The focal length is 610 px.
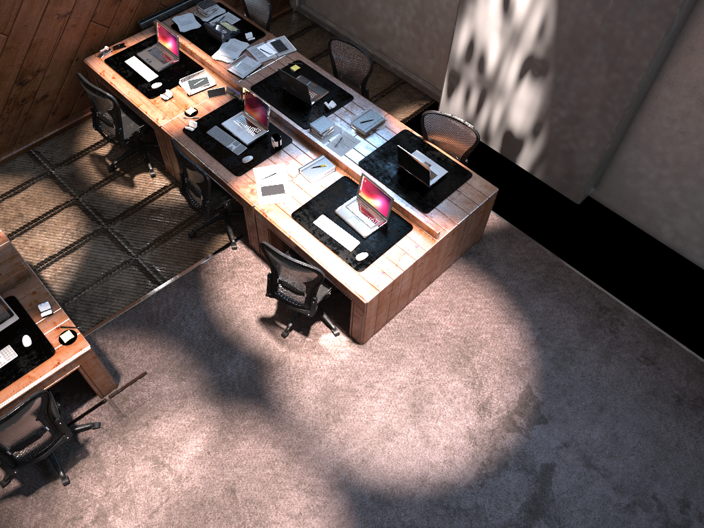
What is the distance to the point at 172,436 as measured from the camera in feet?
16.0

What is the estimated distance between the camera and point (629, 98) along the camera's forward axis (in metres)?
5.16

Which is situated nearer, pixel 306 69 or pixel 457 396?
pixel 457 396

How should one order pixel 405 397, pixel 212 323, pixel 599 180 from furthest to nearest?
pixel 599 180, pixel 212 323, pixel 405 397

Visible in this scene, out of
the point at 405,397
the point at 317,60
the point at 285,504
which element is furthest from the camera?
the point at 317,60

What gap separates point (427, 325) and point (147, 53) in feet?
13.3

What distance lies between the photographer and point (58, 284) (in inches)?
223

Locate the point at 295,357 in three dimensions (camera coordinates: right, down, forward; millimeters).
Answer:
(-494, 811, 5311)

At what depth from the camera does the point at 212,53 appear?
6.47m

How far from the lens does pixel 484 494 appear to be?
4701 millimetres

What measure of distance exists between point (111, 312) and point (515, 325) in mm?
3671

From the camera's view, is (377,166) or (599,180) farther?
(599,180)

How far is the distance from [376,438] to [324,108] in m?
3.19

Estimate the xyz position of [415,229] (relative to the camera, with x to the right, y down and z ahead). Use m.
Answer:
(0.55, -0.29, 5.23)

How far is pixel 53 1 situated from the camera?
5.88 meters

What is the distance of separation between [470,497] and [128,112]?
195 inches

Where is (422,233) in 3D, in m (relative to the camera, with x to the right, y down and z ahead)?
(0.60, -0.26, 5.20)

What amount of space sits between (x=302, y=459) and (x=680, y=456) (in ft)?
9.99

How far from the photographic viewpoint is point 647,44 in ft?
15.7

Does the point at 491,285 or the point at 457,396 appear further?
the point at 491,285

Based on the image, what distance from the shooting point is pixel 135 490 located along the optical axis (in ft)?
15.2

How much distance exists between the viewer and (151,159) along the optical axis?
6592 mm

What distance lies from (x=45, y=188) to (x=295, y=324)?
3094 mm
